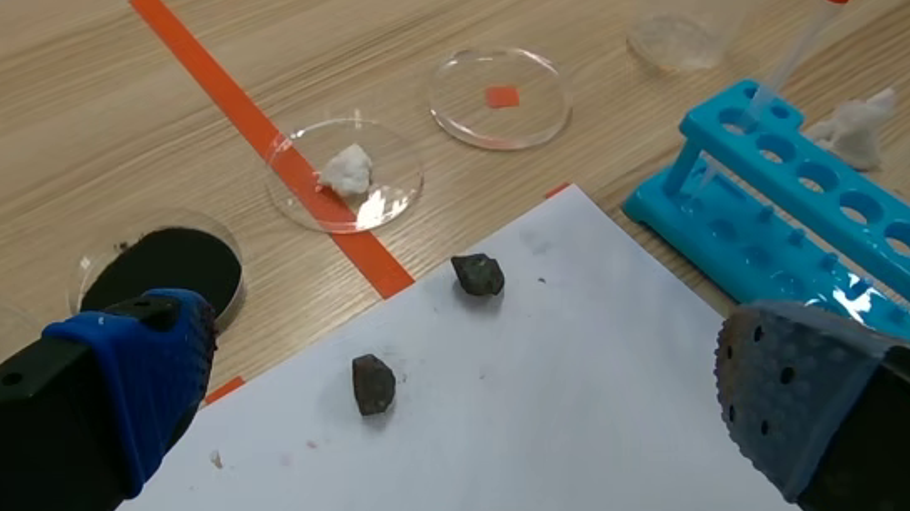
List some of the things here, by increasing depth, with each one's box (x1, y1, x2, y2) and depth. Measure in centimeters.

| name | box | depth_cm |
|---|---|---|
| dark gray rock | [352, 354, 396, 416] | 29.6 |
| dark gray rock | [451, 254, 504, 296] | 33.0 |
| black powder dish | [78, 225, 242, 329] | 34.8 |
| clear petri dish | [67, 209, 245, 331] | 35.1 |
| white rock | [317, 144, 372, 195] | 36.9 |
| white rock | [805, 89, 897, 170] | 38.6 |
| clear petri dish | [267, 119, 424, 234] | 38.6 |
| clear petri dish | [429, 48, 573, 150] | 42.2 |
| red plastic block | [484, 85, 519, 109] | 42.4 |

